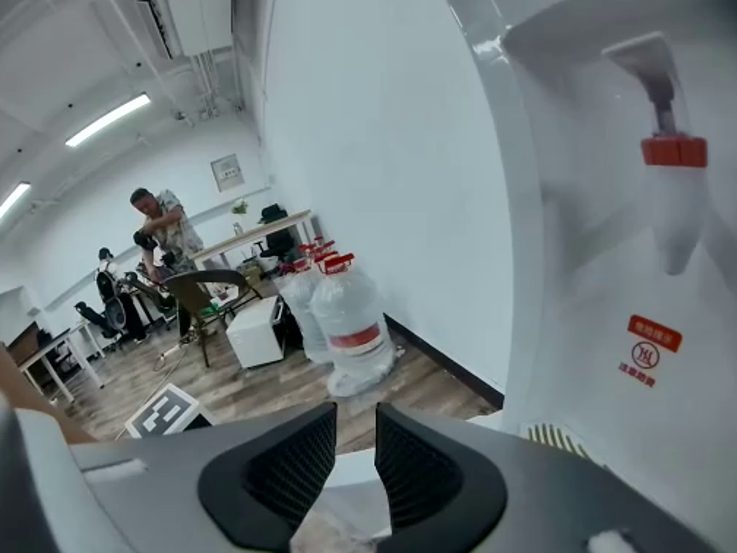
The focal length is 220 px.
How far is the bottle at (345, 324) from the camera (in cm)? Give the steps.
Actual size: about 22.6 cm
Opposite edges: (321, 329), (381, 317)
Size in the image = sqrt((381 - 321)^2 + (329 - 317)^2) = 61 px
Distance from the camera = focal length * actual size / size in the image = 220 * 22.6 / 61 = 81.5 cm
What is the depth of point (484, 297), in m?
0.511
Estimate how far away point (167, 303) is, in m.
2.796
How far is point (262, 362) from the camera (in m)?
1.145
